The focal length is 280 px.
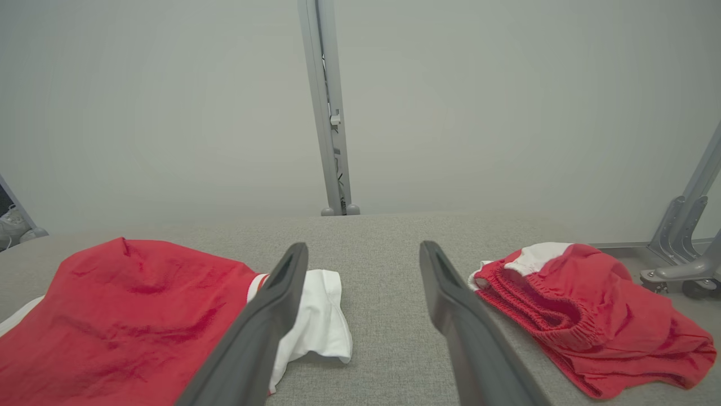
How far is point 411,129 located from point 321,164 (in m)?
0.25

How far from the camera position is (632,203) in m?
0.77

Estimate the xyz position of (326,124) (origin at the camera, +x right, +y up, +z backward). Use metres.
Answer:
(-0.081, 0.252, -0.696)

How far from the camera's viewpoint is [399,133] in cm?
70.4

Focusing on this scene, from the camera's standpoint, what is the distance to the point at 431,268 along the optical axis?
0.295 ft

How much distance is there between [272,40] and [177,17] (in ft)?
0.68

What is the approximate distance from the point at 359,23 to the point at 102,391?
2.328 ft

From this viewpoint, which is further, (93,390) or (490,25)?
(490,25)

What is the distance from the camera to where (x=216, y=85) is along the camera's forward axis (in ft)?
2.14

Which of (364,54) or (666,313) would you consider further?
(364,54)

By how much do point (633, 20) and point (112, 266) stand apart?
1.00m

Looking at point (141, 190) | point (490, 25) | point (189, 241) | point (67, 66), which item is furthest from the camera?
point (141, 190)

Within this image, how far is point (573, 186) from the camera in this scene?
0.75 metres

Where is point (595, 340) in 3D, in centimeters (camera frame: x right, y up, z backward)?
(18.0, -8.8, -20.5)

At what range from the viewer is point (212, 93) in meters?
0.66

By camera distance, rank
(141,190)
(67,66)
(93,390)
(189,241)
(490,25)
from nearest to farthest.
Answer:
(93,390), (189,241), (490,25), (67,66), (141,190)

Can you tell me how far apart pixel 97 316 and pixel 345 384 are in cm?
22.7

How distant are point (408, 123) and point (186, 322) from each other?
62.4 centimetres

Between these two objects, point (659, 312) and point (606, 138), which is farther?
point (606, 138)

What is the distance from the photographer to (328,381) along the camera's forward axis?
22.9 cm

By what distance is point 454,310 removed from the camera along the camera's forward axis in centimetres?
7.6

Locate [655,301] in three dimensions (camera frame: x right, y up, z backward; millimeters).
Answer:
(263, -67, -234)

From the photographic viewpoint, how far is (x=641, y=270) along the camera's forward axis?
2.397 ft
